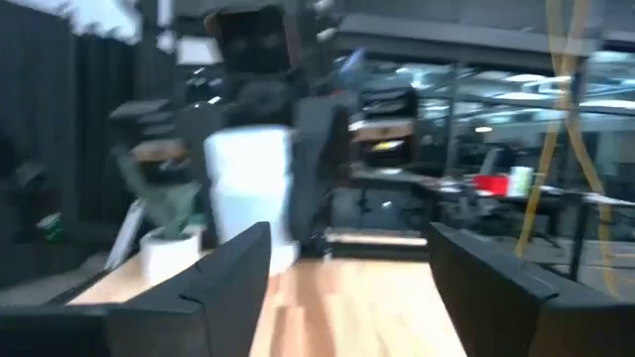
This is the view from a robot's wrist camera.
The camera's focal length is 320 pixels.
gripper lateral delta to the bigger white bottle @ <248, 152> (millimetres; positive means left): 42
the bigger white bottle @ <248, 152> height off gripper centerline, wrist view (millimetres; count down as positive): -19
